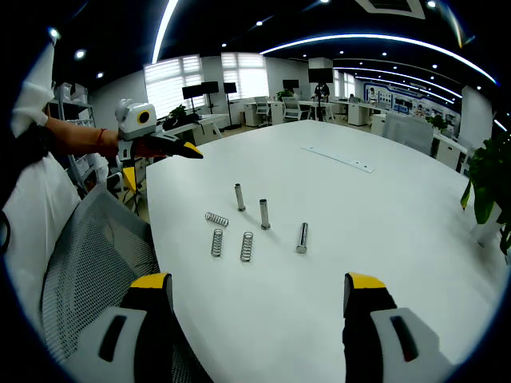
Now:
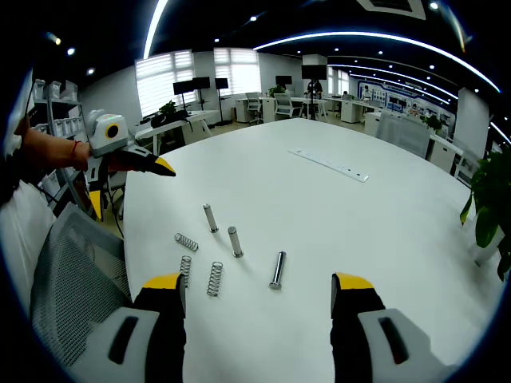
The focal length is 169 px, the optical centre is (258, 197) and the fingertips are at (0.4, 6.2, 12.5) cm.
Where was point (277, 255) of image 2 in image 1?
[301, 225]
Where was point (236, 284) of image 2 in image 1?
[265, 251]
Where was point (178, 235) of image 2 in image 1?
[208, 214]
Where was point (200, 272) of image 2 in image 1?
[232, 243]
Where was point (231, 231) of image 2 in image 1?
[261, 202]
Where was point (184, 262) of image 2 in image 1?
[216, 236]
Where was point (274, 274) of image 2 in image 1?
[298, 240]
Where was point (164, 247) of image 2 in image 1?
[194, 225]
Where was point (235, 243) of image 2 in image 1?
[264, 215]
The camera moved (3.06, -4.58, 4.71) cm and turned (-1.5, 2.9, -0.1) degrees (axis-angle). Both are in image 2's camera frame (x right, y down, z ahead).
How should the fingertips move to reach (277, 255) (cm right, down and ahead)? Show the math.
In image 1: (301, 225)
Lens distortion: small
With the camera's turn undone = (301, 225) rotated by (1.5, -2.9, 0.1) degrees = (292, 220)
Disparity in y = 220 − 255 = -35 px
Pixels from centre = 220 − 197 = 23 px
Depth = (focal length × move down − pixels from centre × move ahead) / disparity = (169 × (-4.58) − 23 × 4.71) / (-35) = (-774.02 − 108.33) / (-35) = -882.35 / (-35) = 25.2 cm
Right of the camera ≈ 3.0 cm
Down from the camera ≈ 9.0 cm
From the fingertips = (right, down, depth) − fingertips = (3.0, 9.0, 25.2) − (0.4, 6.2, 12.5) = (2.6, 2.8, 12.7) cm
Would the fingertips close on that exact spot? no
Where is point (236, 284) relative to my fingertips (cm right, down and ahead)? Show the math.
In image 1: (265, 251)
Lens distortion: too large to triangulate
Depth ≈ 21.7 cm
Right of the camera ≈ -3.1 cm
Down from the camera ≈ 12.4 cm
From the fingertips = (right, down, depth) − fingertips = (-3.1, 12.4, 21.7) − (0.4, 6.2, 12.5) = (-3.5, 6.2, 9.2) cm
Would the fingertips close on that exact spot? no
